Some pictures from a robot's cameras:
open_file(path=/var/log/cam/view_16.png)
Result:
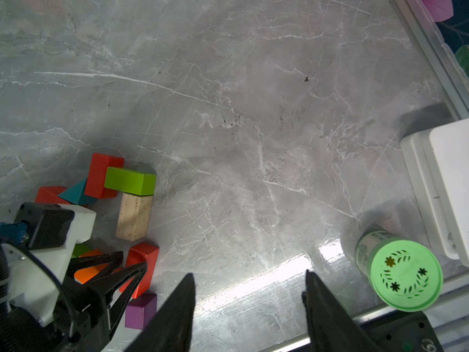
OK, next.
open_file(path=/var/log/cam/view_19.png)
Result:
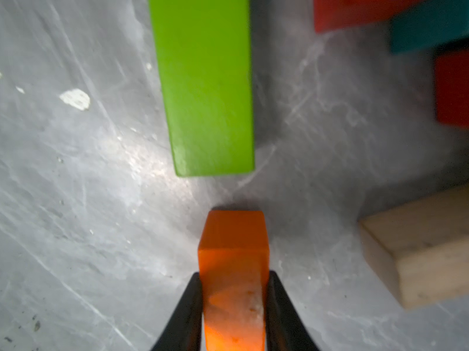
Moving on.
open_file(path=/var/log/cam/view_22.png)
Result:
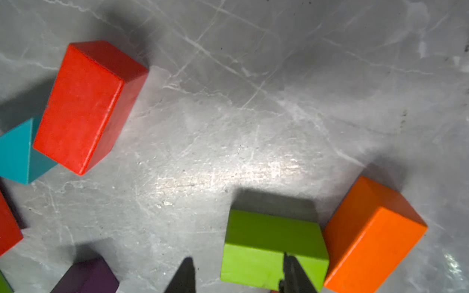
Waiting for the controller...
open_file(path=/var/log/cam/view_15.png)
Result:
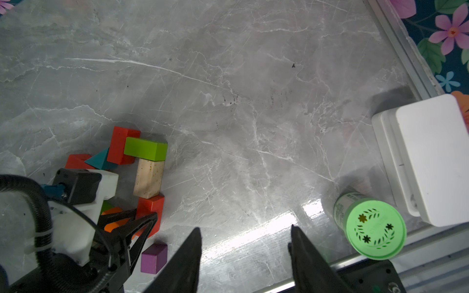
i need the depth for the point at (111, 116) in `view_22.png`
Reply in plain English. I'd estimate 4.9 inches.
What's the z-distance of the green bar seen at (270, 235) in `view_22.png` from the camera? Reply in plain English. 6.2 inches, roughly.
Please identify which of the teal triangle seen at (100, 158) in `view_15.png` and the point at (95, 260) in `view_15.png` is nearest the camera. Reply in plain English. Going with the point at (95, 260) in `view_15.png`.
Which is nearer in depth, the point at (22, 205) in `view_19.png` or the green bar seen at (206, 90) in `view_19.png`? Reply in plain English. Should be the green bar seen at (206, 90) in `view_19.png`.
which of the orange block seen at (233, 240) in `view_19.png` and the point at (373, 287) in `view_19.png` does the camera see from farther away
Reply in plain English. The point at (373, 287) in `view_19.png` sits farther back.
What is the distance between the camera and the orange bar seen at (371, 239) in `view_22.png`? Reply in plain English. Roughly 5.6 inches from the viewpoint.
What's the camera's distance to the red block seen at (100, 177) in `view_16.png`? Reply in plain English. Close to 11.7 inches.
